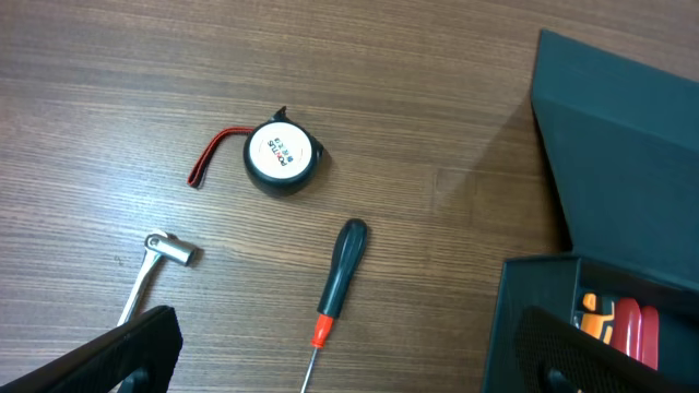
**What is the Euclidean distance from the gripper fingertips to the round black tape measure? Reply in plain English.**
The fingertips are 18.1 cm from the round black tape measure.

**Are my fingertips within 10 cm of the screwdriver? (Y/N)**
N

